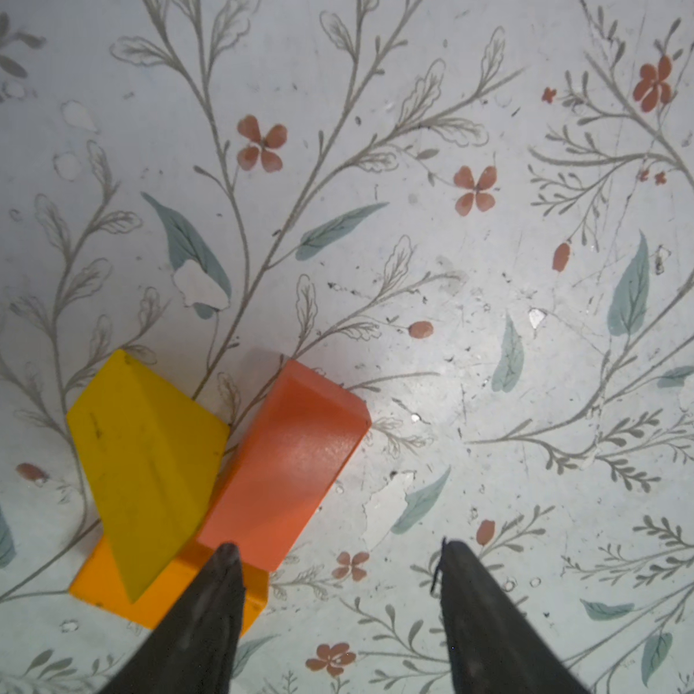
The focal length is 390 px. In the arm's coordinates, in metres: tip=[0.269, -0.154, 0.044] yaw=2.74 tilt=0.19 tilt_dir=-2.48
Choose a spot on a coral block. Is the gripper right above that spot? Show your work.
Coral block: at (299, 457)
Where the gripper would land: (335, 485)
Error right in the picture ≈ -0.011 m
Error up in the picture ≈ 0.011 m
Picture right, in the arm's axes = (cos(yaw), sin(yaw)) = (cos(2.74), sin(2.74)) = (-0.920, 0.391)
Picture up, in the arm's axes = (-sin(yaw), cos(yaw)) = (-0.391, -0.920)
Move = error right × picture right + error up × picture up = -0.011 × (-0.920, 0.391) + 0.011 × (-0.391, -0.920) = (0.006, -0.014) m
New position = tip + move = (0.269, -0.154) + (0.006, -0.014) = (0.275, -0.168) m
Distance to move = √(0.006² + (-0.014)²) = 0.015 m
Lined up (within 0.02 m)? 0.015 < 0.02, so yes
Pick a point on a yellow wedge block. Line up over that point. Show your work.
Yellow wedge block: at (148, 457)
Where the gripper would land: (335, 485)
Error right in the picture ≈ -0.049 m
Error up in the picture ≈ 0.019 m
Picture right, in the arm's axes = (cos(yaw), sin(yaw)) = (cos(2.74), sin(2.74)) = (-0.920, 0.391)
Picture up, in the arm's axes = (-sin(yaw), cos(yaw)) = (-0.391, -0.920)
Move = error right × picture right + error up × picture up = -0.049 × (-0.920, 0.391) + 0.019 × (-0.391, -0.920) = (0.038, -0.037) m
New position = tip + move = (0.269, -0.154) + (0.038, -0.037) = (0.307, -0.191) m
Distance to move = √(0.038² + (-0.037)²) = 0.053 m
Lined up to begin with (within 0.02 m)? 0.053 ≥ 0.02, so no
